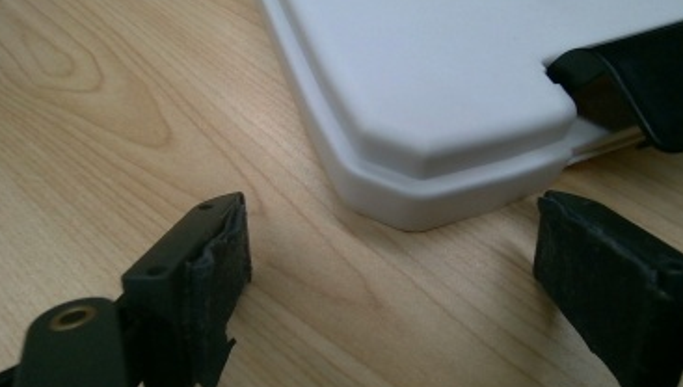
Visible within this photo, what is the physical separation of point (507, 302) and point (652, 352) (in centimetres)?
4.4

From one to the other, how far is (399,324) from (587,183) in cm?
7.3

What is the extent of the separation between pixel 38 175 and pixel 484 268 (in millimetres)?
131

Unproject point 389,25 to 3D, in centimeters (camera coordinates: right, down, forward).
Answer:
(1.3, -4.5, 10.6)

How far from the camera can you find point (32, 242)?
0.11 m

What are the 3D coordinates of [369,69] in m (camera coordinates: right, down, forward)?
(0.007, -0.030, 0.099)

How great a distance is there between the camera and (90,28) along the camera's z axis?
15.3 cm

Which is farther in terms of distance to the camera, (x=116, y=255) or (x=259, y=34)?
(x=259, y=34)

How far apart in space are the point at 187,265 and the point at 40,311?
67mm

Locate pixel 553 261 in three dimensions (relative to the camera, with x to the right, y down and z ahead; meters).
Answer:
(0.044, 0.014, 0.082)

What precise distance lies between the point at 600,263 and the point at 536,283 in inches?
1.52

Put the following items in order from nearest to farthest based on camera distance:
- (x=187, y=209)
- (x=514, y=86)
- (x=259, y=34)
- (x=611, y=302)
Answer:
(x=611, y=302), (x=514, y=86), (x=187, y=209), (x=259, y=34)

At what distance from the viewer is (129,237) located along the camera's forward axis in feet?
0.37

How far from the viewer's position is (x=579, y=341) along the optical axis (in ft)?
0.32

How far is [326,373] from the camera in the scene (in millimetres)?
95

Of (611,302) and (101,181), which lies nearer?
(611,302)

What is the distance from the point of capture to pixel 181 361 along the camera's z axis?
0.205ft

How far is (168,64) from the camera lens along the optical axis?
14.3cm

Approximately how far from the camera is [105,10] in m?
0.16

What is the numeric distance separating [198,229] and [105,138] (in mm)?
76

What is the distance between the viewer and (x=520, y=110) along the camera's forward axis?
9.2cm

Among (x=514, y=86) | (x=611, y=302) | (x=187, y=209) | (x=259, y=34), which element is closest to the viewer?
(x=611, y=302)

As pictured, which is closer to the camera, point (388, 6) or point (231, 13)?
point (388, 6)
